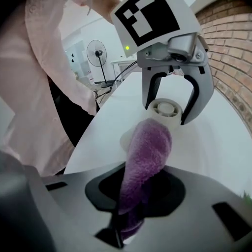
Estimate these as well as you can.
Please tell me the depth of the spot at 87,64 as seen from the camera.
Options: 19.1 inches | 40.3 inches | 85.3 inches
85.3 inches
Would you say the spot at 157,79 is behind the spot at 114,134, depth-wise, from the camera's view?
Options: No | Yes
No
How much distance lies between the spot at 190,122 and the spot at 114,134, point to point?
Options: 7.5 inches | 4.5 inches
7.5 inches
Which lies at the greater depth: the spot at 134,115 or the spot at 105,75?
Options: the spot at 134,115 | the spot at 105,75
the spot at 105,75
